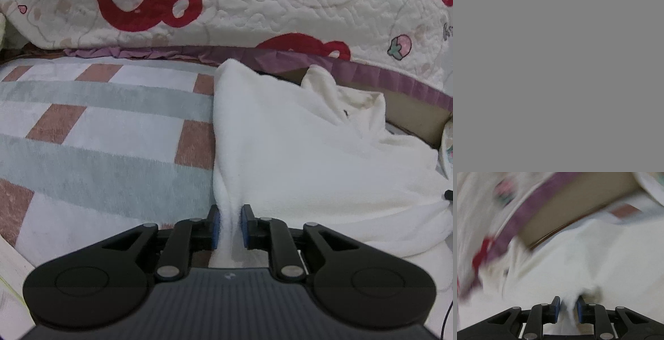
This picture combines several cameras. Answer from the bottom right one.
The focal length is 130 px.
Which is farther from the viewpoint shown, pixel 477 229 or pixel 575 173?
pixel 477 229

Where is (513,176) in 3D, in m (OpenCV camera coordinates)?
(-0.130, -0.222, 0.283)

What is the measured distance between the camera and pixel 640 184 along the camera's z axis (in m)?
0.274

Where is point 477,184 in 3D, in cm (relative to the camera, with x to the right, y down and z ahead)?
(-24.8, -22.3, 27.8)

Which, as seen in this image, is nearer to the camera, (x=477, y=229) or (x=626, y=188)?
(x=626, y=188)

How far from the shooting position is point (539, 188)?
30.4cm

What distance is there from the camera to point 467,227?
350 millimetres

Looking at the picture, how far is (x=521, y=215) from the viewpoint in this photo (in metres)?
0.349

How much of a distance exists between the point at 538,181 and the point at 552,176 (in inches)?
1.51

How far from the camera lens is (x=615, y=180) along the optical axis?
27.7 centimetres

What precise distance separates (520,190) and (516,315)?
13.13 inches

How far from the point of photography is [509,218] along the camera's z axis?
353 millimetres

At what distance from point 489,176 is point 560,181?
0.204m

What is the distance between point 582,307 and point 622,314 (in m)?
0.034

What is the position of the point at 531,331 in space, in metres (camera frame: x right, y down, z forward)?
(-0.016, 0.039, 0.057)

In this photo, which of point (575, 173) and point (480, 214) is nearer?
point (575, 173)

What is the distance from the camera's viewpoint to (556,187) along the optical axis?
0.988ft

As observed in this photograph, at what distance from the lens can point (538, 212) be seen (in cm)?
34.5

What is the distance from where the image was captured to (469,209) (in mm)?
320

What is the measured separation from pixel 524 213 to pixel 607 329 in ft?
1.167
